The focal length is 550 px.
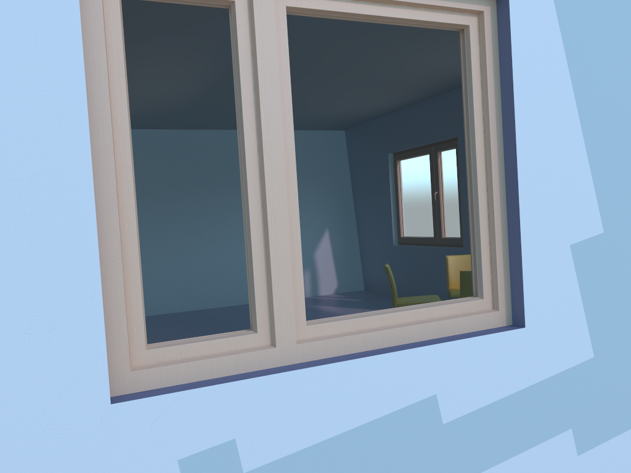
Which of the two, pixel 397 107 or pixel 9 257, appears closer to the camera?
pixel 9 257

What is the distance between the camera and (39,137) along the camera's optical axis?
1.40 m

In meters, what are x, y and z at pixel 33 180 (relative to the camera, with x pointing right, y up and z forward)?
(-0.72, 0.14, 1.39)

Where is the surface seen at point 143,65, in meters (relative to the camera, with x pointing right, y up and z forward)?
(-1.41, 1.40, 4.47)

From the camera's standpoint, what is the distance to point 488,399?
1997mm

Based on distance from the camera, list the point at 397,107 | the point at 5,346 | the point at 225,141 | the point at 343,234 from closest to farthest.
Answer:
the point at 5,346, the point at 397,107, the point at 225,141, the point at 343,234

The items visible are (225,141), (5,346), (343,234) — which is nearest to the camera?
(5,346)

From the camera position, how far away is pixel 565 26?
2.14m

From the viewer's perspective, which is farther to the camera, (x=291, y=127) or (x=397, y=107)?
(x=397, y=107)

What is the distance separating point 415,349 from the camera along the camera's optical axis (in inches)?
73.5

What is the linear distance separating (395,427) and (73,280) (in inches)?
44.1

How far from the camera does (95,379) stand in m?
1.45

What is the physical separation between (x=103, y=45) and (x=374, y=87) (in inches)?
178

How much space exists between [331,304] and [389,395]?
17.8ft

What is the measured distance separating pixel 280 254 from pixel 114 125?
621 mm

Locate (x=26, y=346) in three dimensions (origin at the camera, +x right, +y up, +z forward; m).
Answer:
(-0.74, -0.28, 1.39)

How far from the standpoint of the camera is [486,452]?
1994 millimetres

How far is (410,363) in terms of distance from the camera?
186cm

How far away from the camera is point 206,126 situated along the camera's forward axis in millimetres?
7471

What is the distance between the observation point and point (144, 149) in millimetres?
7349

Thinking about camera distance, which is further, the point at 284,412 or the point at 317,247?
the point at 317,247

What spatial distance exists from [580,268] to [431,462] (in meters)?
0.97

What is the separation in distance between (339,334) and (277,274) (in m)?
0.31
